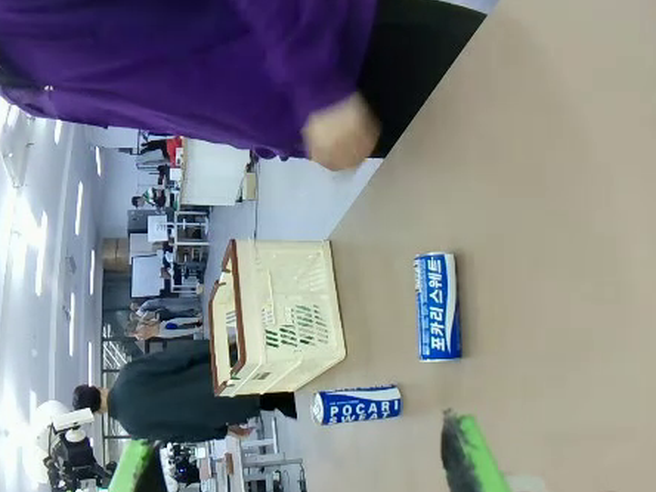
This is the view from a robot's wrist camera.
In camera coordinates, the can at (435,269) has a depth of 58.8 cm.
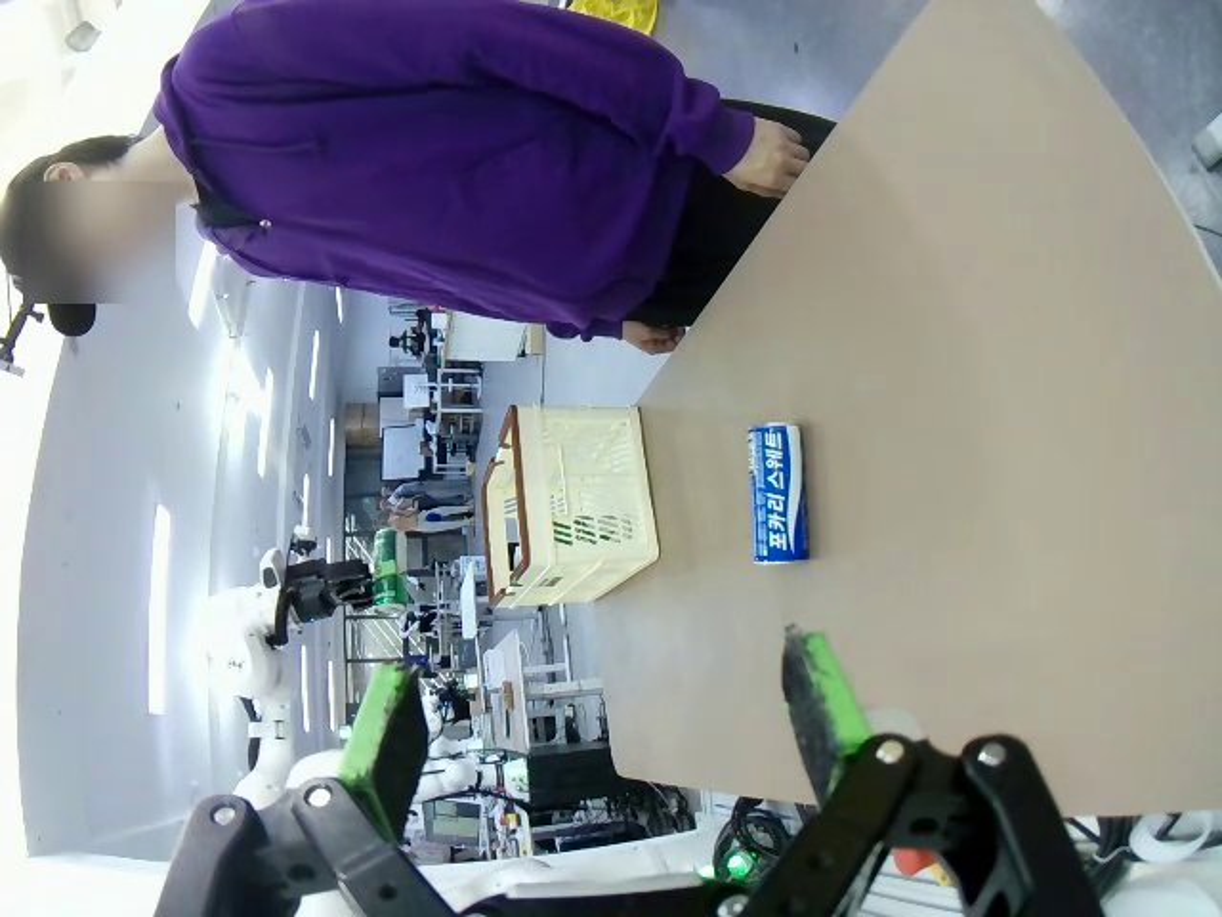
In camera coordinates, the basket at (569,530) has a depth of 81.5 cm.
